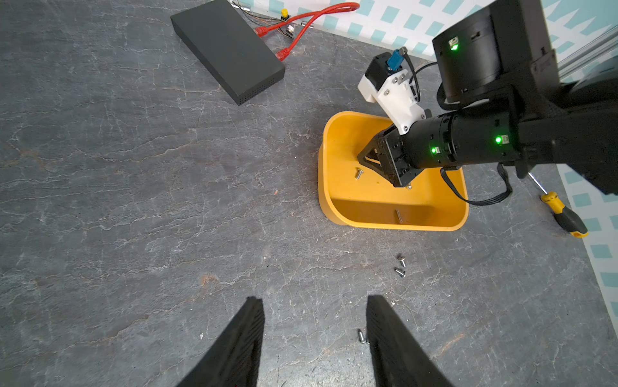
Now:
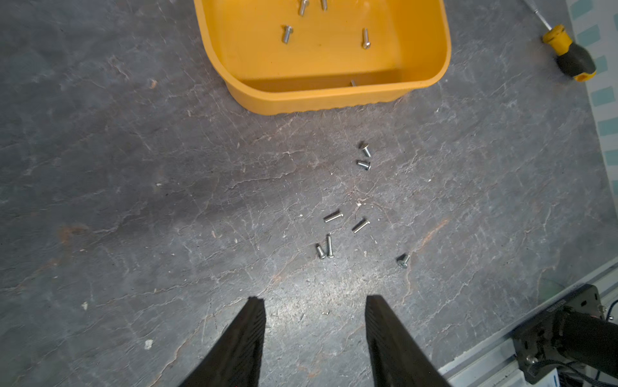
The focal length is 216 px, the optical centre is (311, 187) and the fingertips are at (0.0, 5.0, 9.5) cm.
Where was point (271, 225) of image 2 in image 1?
[329, 305]
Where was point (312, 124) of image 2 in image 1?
[366, 234]
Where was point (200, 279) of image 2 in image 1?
[275, 336]
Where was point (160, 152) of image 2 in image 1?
[270, 236]
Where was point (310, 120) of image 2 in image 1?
[365, 231]
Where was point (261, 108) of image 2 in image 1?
[337, 221]
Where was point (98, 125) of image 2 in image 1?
[241, 213]
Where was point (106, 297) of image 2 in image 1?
[215, 333]
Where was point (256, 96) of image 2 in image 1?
[340, 218]
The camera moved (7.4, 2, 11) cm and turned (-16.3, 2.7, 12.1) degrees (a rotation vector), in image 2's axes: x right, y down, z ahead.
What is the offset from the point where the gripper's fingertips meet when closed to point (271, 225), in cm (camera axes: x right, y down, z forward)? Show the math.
Same point in image 1: (329, 305)
Lens distortion: small
With the camera's turn undone = (329, 305) rotated by (16.3, -2.7, -12.1) degrees = (333, 230)
Parallax in x = 333 - 271 = 62 px
Pixels from centre = 333 - 311 = 22 px
Depth = (focal length * move right - pixels from centre * move ahead) / parallax = (216 * 7.4 - 22 * 11) / 62 = (1598.4 - 242) / 62 = 1356.4 / 62 = 21.9 cm
Right of the camera ~ -4.1 cm
Down from the camera ~ 3.6 cm
From the fingertips = (right, down, depth) - fingertips = (-4.1, 3.6, 21.9) - (0.0, 5.0, 9.5) = (-4.1, -1.4, 12.4) cm
Between the fingers? no
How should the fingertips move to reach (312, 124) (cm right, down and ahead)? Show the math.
Same point in image 1: (366, 234)
Lens distortion: small
With the camera's turn undone = (366, 234) rotated by (16.3, -2.7, -12.1) degrees = (357, 161)
Parallax in x = 357 - 312 = 45 px
Pixels from centre = 357 - 311 = 46 px
Depth = (focal length * move right - pixels from centre * move ahead) / parallax = (216 * 7.4 - 46 * 11) / 45 = (1598.4 - 506) / 45 = 1092.4 / 45 = 24.3 cm
Right of the camera ~ 0.1 cm
Down from the camera ~ -6.6 cm
From the fingertips = (right, down, depth) - fingertips = (0.1, -6.6, 24.3) - (0.0, 5.0, 9.5) = (0.1, -11.6, 14.8) cm
Between the fingers? no
